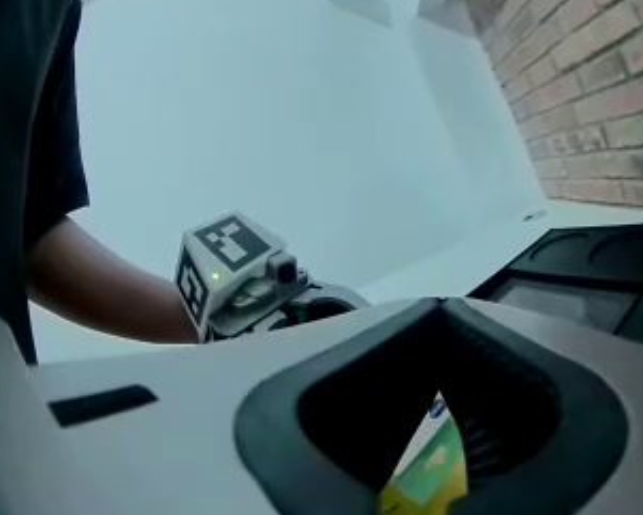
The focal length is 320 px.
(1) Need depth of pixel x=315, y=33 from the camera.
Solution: 91.9 centimetres
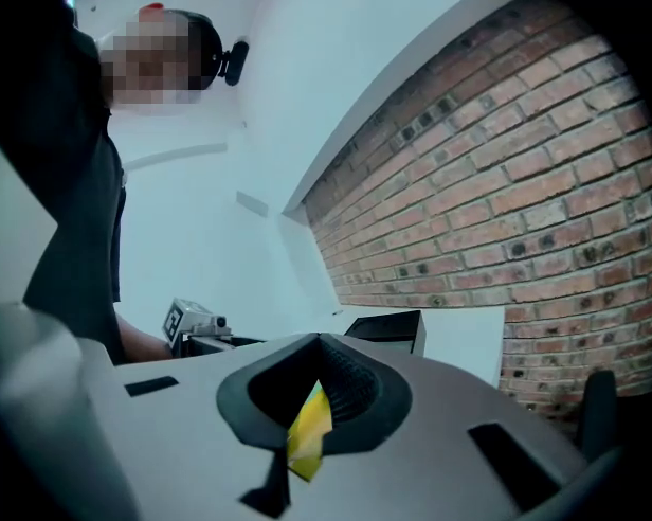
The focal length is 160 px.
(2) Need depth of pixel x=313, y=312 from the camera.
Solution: 92.9 centimetres
